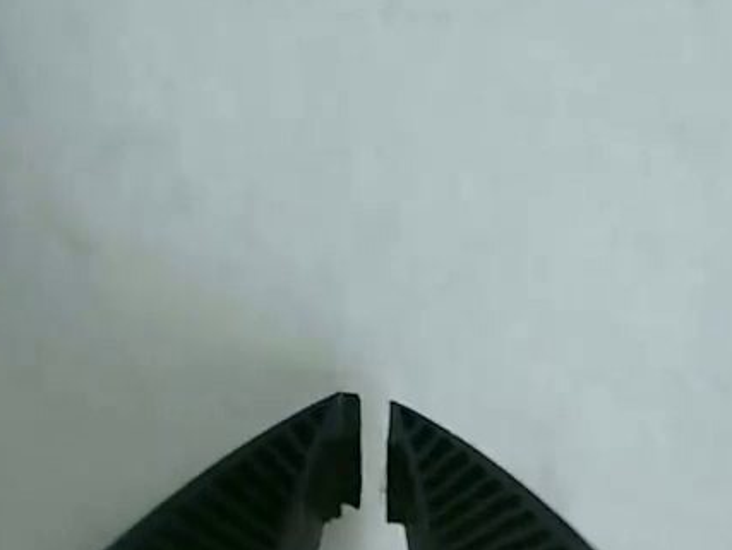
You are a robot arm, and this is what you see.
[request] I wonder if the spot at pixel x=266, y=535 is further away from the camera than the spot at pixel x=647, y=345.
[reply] No.
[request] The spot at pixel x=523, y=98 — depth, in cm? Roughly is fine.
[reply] 15
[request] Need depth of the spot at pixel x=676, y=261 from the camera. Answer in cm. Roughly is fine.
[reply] 15
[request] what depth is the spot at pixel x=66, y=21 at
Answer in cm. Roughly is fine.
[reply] 15
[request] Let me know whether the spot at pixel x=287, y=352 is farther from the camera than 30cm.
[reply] No.
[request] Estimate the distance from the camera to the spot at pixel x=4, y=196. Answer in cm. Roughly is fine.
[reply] 15
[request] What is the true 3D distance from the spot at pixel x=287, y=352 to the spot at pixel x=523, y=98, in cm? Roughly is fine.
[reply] 7
